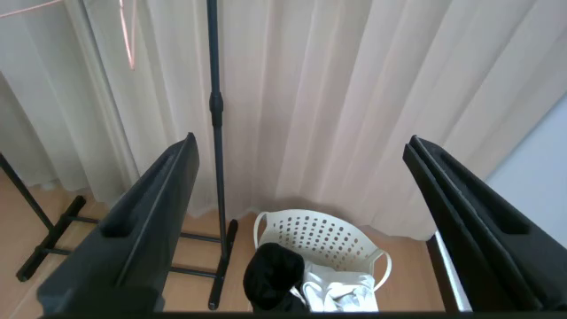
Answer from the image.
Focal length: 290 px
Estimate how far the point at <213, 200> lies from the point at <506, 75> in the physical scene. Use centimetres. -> The distance from the point at <506, 75> to the point at <213, 200> is 125.8 centimetres.
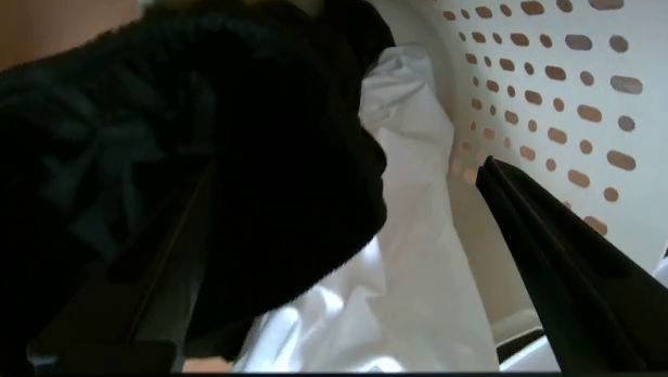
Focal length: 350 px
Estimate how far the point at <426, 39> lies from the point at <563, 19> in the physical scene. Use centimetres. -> The distance from the point at <563, 19> to the point at <426, 39> is 18.9 centimetres.
